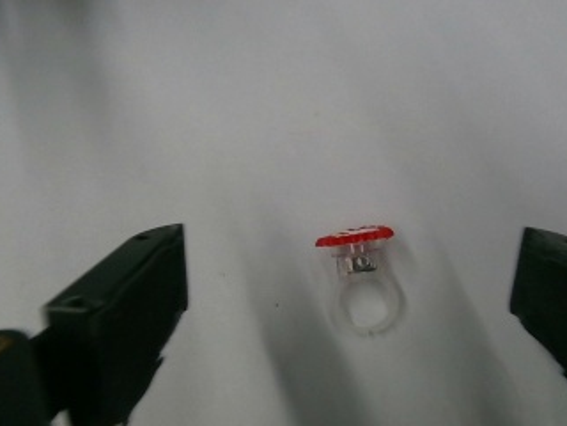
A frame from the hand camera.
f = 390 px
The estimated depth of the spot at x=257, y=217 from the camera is 14 centimeters.
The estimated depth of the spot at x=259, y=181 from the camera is 15 centimeters.
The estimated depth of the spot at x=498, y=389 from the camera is 11 centimeters.
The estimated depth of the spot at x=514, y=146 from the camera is 13 centimeters.
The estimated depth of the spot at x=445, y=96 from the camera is 14 centimeters.
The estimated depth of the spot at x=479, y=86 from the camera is 14 centimeters.
